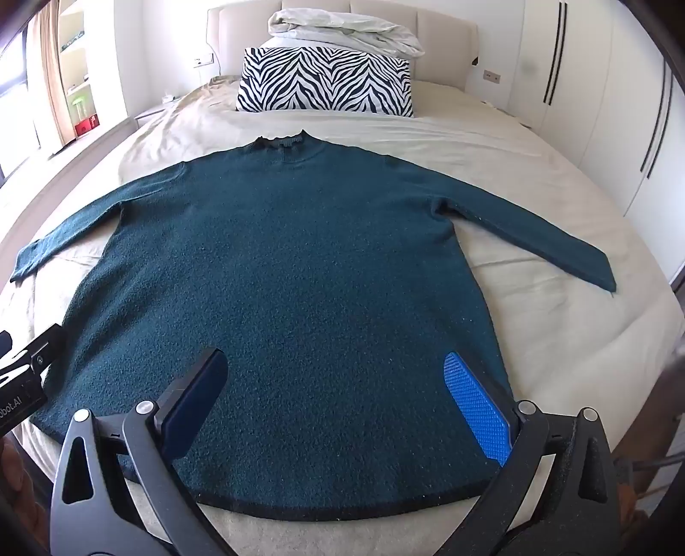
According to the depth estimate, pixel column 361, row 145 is sixty-one centimetres from the camera.
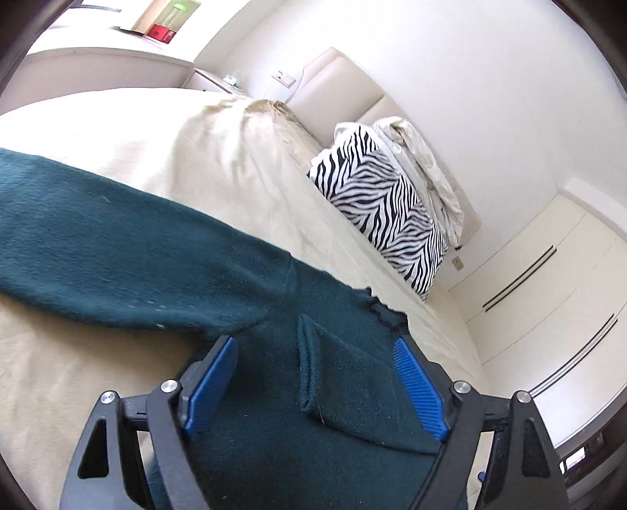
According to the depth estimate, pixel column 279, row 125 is eighty-six centimetres from the camera.
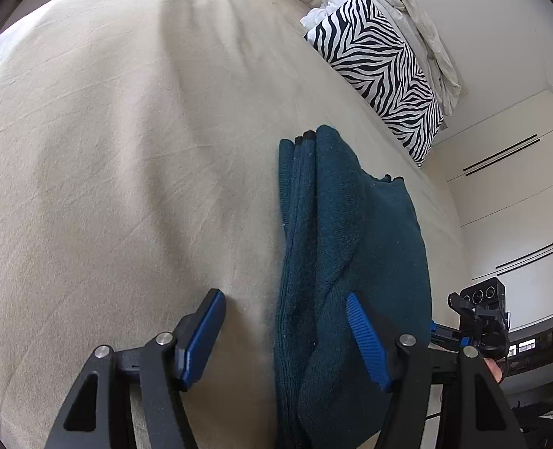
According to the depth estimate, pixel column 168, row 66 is thirteen centimetres from the camera.
